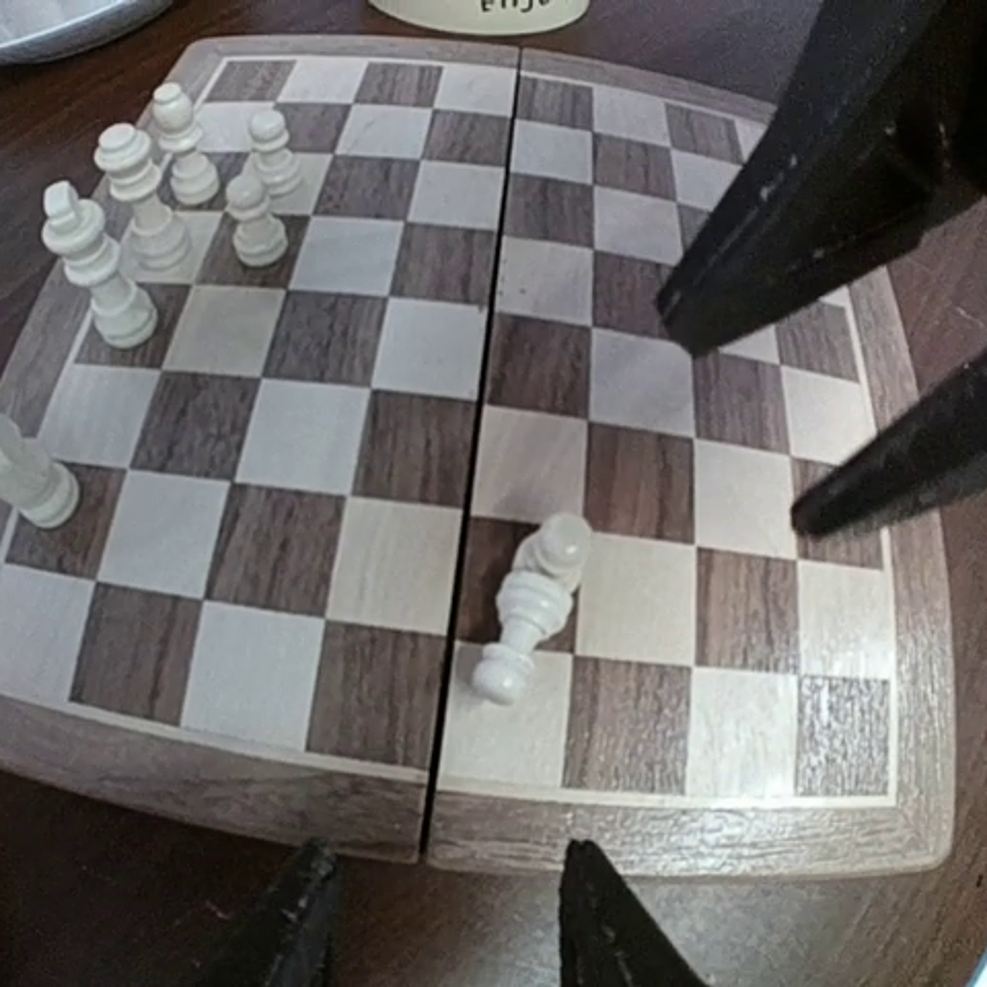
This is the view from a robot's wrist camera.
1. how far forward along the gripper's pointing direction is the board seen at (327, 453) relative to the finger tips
98 millimetres
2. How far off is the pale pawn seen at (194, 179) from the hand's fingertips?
206 millimetres
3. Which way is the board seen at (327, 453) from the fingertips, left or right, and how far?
Left by 31 millimetres
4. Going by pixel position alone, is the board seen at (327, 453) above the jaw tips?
Yes
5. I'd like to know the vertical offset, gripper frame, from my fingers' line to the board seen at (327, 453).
Up by 30 millimetres
